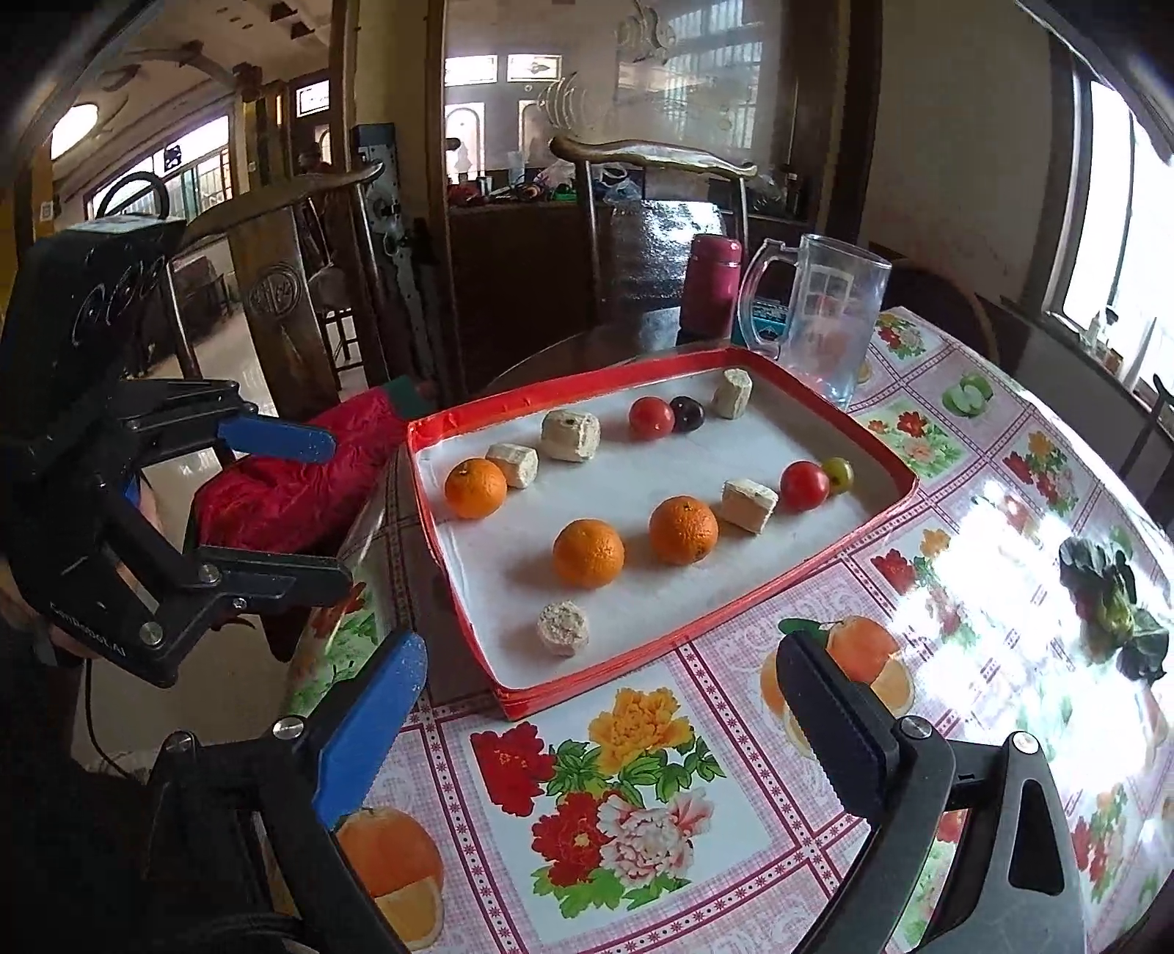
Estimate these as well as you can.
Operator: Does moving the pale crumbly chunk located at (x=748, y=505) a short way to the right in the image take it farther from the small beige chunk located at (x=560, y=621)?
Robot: yes
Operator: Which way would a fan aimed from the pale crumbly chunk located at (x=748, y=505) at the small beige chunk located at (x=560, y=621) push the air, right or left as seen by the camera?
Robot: left
